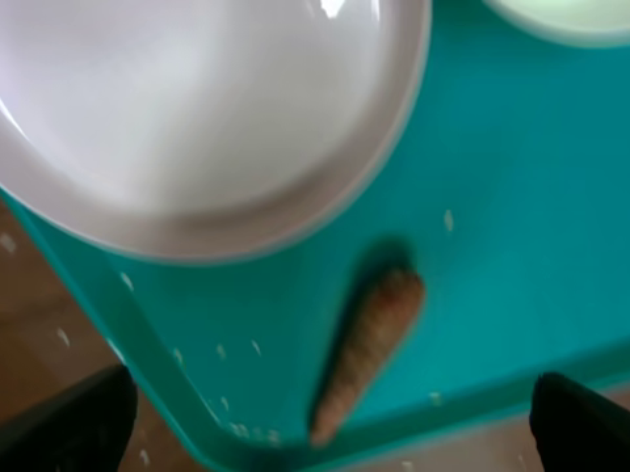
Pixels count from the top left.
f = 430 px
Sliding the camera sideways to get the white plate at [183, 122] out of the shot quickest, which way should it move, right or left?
right

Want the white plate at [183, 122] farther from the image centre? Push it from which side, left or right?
right

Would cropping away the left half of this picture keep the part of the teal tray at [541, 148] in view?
yes

